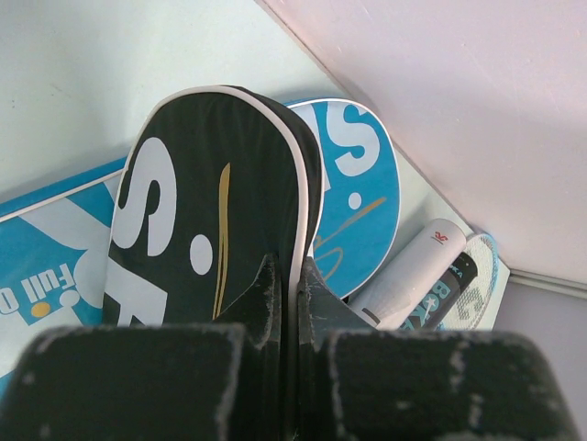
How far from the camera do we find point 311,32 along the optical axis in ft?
1.25

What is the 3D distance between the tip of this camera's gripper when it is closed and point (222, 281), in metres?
0.04

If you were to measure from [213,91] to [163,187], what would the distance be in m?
0.07

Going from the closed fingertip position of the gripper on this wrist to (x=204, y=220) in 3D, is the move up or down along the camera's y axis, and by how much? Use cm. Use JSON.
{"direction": "up", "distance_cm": 1.9}

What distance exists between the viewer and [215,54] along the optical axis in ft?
1.08

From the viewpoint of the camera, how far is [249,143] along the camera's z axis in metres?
0.15

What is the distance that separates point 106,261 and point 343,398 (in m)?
0.30

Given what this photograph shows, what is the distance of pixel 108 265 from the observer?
273mm

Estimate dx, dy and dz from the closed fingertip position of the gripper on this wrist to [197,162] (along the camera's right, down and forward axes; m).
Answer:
(-0.048, -0.049, 0.032)

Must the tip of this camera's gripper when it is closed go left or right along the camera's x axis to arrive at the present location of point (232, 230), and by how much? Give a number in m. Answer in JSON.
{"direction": "left", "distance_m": 0.028}

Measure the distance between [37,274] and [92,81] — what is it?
14.8 cm

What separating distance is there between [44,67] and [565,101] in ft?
1.41

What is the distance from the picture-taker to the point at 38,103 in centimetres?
25.2

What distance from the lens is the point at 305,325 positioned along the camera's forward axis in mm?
81

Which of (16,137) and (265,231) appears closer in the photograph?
(265,231)

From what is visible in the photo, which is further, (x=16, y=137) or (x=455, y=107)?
(x=455, y=107)

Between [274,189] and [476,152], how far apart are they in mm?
407

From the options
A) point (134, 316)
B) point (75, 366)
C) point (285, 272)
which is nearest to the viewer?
point (75, 366)

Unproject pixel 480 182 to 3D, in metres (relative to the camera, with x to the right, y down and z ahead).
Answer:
(0.273, -0.061, 0.530)

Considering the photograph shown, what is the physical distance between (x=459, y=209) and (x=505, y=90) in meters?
0.34

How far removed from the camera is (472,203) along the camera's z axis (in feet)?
2.00

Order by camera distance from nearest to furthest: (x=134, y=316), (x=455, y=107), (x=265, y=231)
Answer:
(x=265, y=231)
(x=134, y=316)
(x=455, y=107)

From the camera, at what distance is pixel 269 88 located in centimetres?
37.0

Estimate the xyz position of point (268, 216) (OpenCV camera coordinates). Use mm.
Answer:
(-11, -3, 143)

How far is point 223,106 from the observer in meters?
0.16

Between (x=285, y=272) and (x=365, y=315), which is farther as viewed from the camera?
(x=365, y=315)

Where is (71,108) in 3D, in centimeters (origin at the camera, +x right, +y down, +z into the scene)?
(-16.8, -8.5, 26.4)
